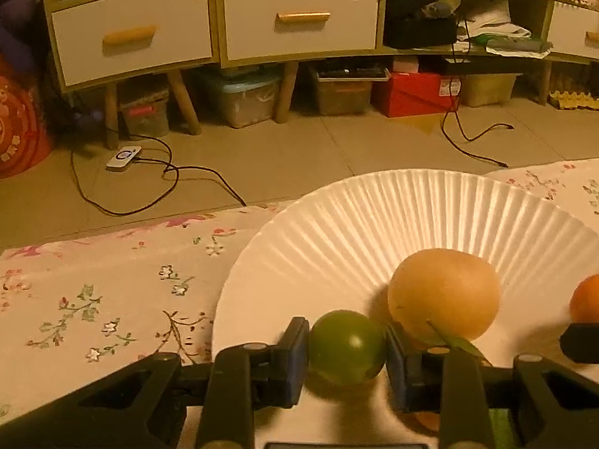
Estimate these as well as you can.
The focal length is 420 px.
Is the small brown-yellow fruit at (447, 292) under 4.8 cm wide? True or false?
true

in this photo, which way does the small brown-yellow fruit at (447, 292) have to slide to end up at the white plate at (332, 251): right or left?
left

